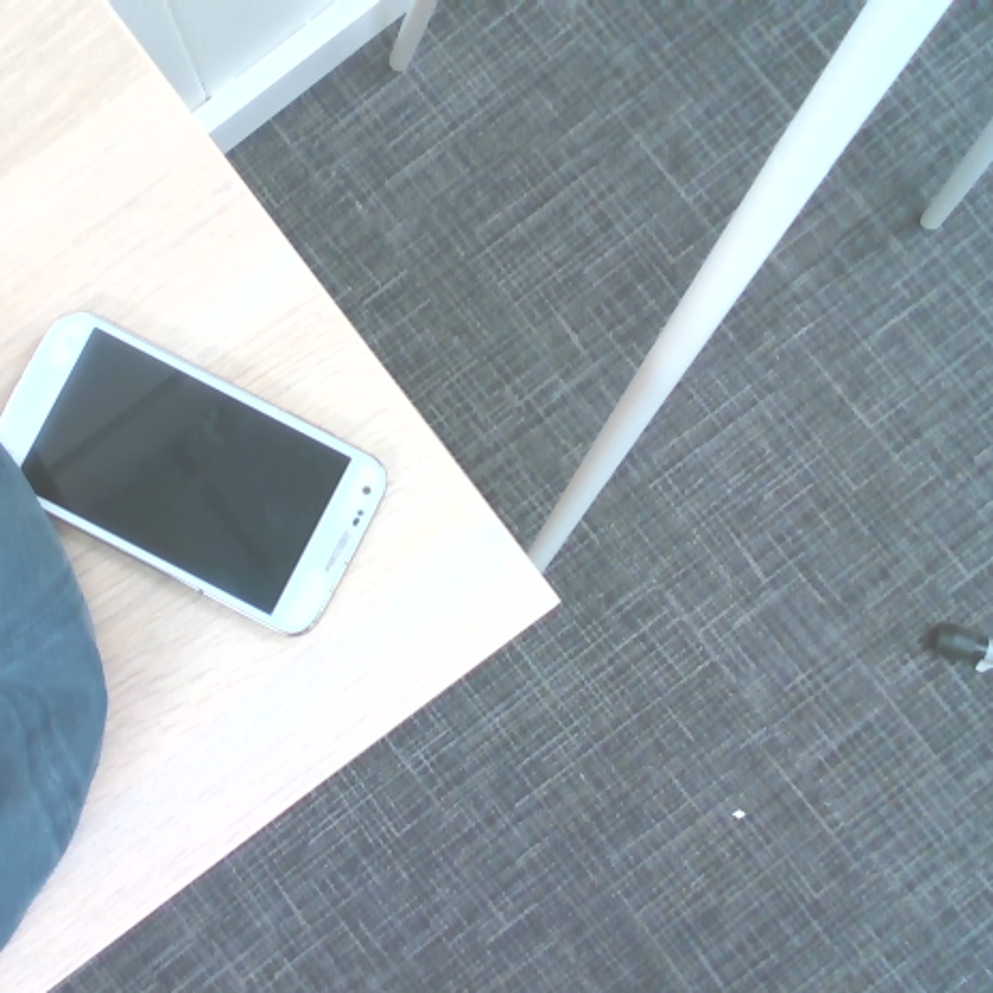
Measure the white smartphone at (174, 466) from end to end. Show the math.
Physical size ≈ 12.7 cm
Edge pixels: (18, 385), (352, 558)
Size in the image = √((352 − 18)² + (558 − 385)²) = 376 px
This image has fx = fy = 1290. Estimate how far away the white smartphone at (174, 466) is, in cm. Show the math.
Depth = focal length × physical size ÷ size in the image = 1290 × 12.7 ÷ 376 = 43.6 cm
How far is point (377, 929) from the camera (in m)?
1.232
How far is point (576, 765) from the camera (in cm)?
123.5
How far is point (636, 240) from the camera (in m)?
1.277
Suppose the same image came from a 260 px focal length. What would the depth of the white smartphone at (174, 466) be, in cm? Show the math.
Depth = focal length × physical size ÷ size in the image = 260 × 12.7 ÷ 376 = 8.8 cm
